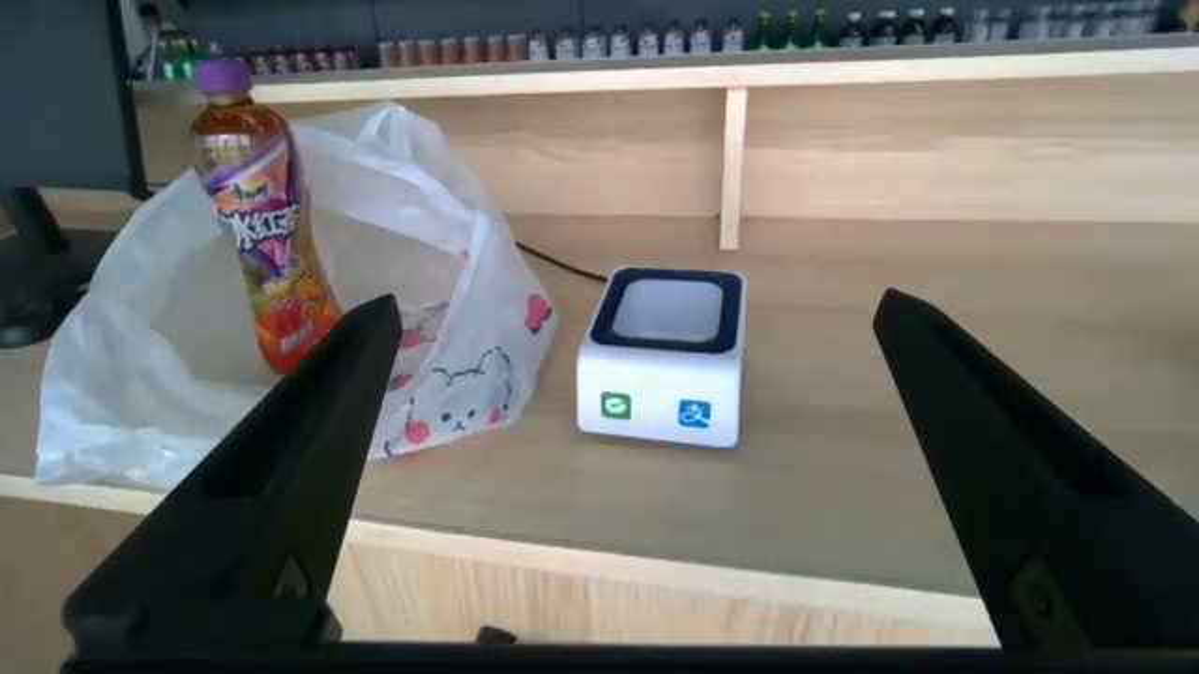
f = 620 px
From this photo, how wide is the scanner, in meters?
about 0.094 meters

